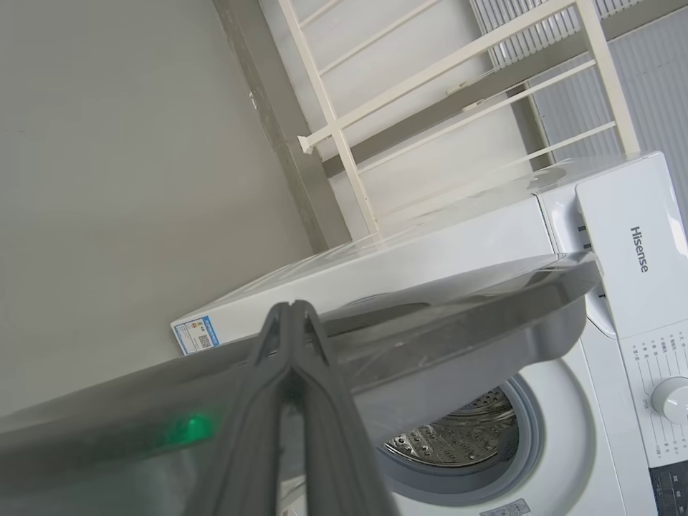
The depth at pixel [610, 318] is 418 mm.
The depth at pixel [23, 336] is 451 mm.
Ranking pixel [212, 268] and pixel [438, 24] by depth, the farther comes out as pixel [438, 24].
Pixel [438, 24] lies at a distance from pixel [124, 147] of about 968 mm.
Looking through the camera, pixel [631, 450] is about 456 mm away.
